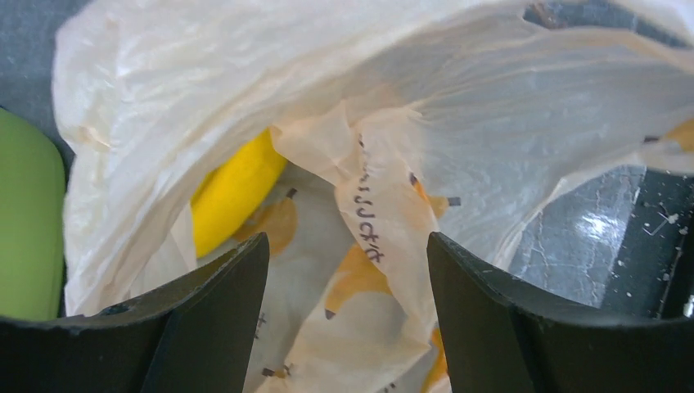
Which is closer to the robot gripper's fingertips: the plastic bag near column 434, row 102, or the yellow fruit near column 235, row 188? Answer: the yellow fruit
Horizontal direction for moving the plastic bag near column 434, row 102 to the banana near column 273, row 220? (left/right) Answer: left
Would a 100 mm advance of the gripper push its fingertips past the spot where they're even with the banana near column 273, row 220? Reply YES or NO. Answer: YES
